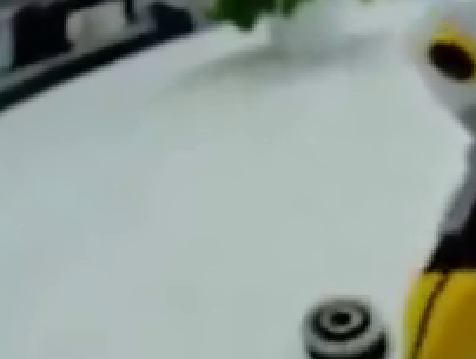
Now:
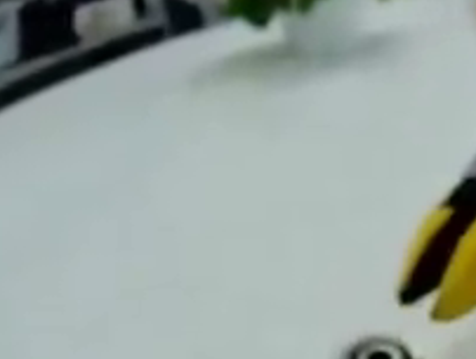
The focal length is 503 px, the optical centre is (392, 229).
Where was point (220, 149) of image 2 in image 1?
[206, 146]
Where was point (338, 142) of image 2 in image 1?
[317, 137]
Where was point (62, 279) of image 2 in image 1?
[58, 266]
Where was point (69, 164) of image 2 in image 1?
[64, 163]
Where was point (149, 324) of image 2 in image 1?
[138, 301]
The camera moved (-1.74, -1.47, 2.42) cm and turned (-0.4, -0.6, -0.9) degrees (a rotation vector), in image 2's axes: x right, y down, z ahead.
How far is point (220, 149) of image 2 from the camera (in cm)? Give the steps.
In image 1: (206, 146)
Lens distortion: too large to triangulate
Depth ≈ 49.9 cm
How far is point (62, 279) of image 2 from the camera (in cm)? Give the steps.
In image 1: (58, 266)
Lens distortion: too large to triangulate
Depth ≈ 31.7 cm
